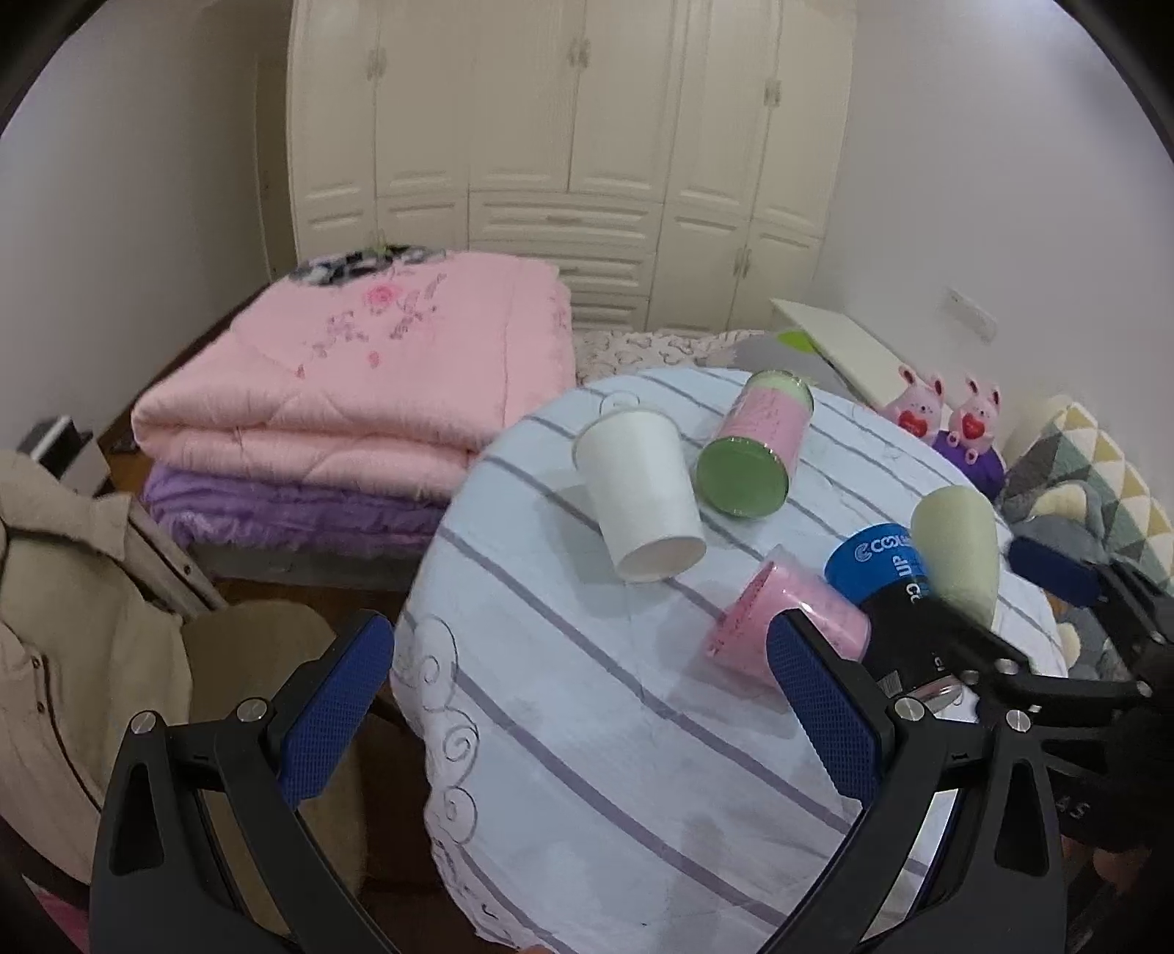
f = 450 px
Roughly how long would you say the white paper cup located at 629,459 is?
a: 5 cm
b: 2 cm
c: 10 cm
d: 21 cm
Answer:
c
Hey, how wide's the white paper cup located at 629,459?
a: 8 cm
b: 11 cm
c: 6 cm
Answer:
c
How far back from the lens is the round striped cloth located at 625,796?
a: 11 cm
b: 16 cm
Answer:
b
which one closer to camera, the green lid located at 743,478 or the pink blanket located at 376,382?
a: the green lid
b: the pink blanket
Answer:
a
I'd like the distance from the camera to the white paper cup located at 629,459.
a: 3 cm
b: 12 cm
c: 6 cm
d: 25 cm
Answer:
d
